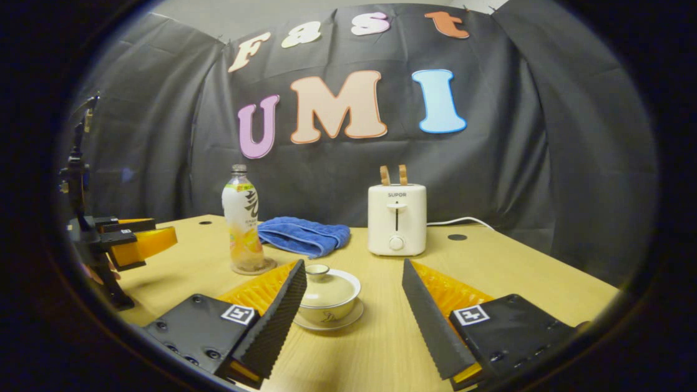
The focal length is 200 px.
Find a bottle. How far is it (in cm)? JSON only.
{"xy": [238, 195], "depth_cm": 29.3}
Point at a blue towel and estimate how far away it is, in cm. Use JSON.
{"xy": [307, 238], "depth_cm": 45.5}
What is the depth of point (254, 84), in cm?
77.1
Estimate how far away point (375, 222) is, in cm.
43.1
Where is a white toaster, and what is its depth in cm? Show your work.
Position in the image: (397, 201)
Endpoints: (368, 220), (425, 220)
Apparent span = 425 - 368 = 57 px
Actual span ~ 12.5 cm
Distance from the camera = focal length * actual span / apparent span = 200 * 12.5 / 57 = 43.9 cm
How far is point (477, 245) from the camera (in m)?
0.431
